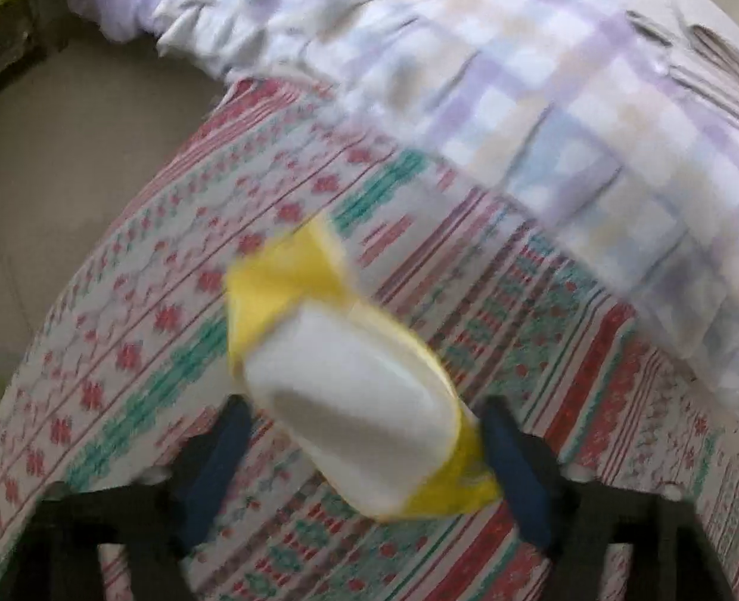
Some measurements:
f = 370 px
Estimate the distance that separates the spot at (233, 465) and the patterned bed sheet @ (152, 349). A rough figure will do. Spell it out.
nine centimetres
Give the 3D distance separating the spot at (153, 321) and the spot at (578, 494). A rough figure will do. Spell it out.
eighteen centimetres
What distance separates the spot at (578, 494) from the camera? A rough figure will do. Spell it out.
six centimetres
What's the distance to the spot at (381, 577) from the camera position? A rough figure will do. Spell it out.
thirteen centimetres
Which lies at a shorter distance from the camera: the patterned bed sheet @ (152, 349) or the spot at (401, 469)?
the spot at (401, 469)
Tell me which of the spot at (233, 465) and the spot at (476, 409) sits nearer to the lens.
the spot at (233, 465)
